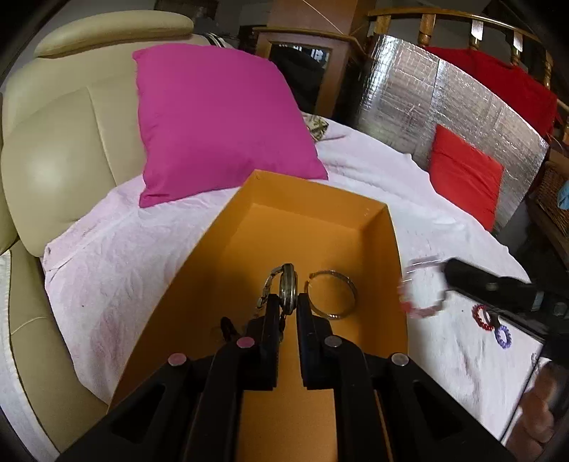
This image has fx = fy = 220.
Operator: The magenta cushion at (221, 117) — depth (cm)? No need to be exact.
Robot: 32 centimeters, roughly.
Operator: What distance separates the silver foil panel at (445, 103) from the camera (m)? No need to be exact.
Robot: The silver foil panel at (445, 103) sits about 0.63 meters away.
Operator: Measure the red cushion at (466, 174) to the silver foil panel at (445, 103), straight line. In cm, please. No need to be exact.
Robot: About 35 centimeters apart.
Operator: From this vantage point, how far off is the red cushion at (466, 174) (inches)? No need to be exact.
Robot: 25 inches or so.
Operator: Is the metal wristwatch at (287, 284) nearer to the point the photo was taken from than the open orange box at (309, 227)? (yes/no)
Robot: yes
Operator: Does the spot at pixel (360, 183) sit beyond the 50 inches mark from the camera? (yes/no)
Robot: no
